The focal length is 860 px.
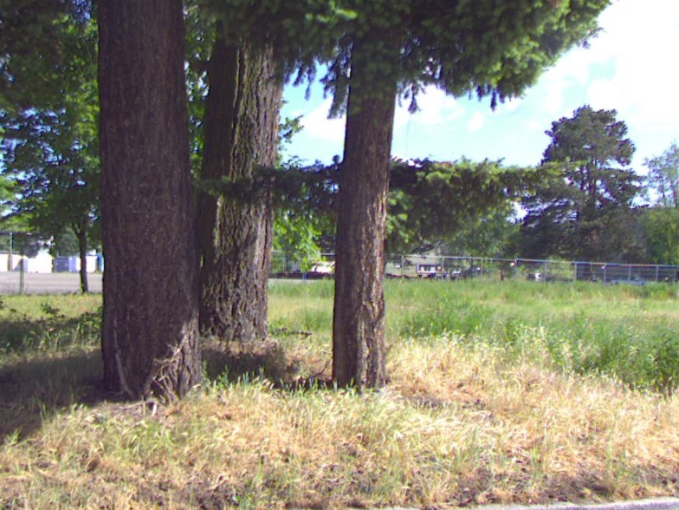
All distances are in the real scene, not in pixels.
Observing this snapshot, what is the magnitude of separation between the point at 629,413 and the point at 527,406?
0.81 meters

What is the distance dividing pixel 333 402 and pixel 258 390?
96 cm

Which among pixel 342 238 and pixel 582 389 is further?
pixel 582 389

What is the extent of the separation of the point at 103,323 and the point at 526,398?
12.7 feet

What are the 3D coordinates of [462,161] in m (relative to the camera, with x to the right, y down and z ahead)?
(1.09, -0.81, 8.20)

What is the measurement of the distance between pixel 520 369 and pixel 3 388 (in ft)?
17.8

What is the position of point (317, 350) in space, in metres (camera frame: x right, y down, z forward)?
(-0.24, 0.96, 9.11)

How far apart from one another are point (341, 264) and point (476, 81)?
6.11ft

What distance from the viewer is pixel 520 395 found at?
809 cm

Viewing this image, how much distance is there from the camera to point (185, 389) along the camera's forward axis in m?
6.54

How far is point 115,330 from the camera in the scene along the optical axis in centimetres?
650

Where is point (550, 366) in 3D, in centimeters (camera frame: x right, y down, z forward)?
(257, 134, 1140)

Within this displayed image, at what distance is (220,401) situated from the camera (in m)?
6.60

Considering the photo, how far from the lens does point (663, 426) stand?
7.69 meters

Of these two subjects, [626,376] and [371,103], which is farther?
[626,376]

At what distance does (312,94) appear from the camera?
23.2 feet

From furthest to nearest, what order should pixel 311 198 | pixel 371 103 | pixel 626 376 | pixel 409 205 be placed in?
pixel 626 376, pixel 311 198, pixel 409 205, pixel 371 103

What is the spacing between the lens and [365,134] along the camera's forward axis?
24.7ft

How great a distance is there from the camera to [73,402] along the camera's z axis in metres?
6.20

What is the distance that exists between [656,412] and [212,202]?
4866 millimetres

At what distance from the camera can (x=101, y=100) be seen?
6294 mm

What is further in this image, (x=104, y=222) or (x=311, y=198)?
(x=311, y=198)

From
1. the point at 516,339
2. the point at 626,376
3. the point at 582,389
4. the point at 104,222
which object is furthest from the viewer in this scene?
the point at 516,339
